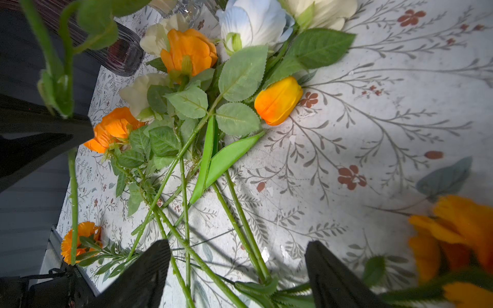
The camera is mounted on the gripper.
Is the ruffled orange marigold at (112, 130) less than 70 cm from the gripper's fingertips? Yes.
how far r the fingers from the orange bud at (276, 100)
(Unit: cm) 11.4 cm.
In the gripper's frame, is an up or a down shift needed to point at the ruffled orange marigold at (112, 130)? Down.
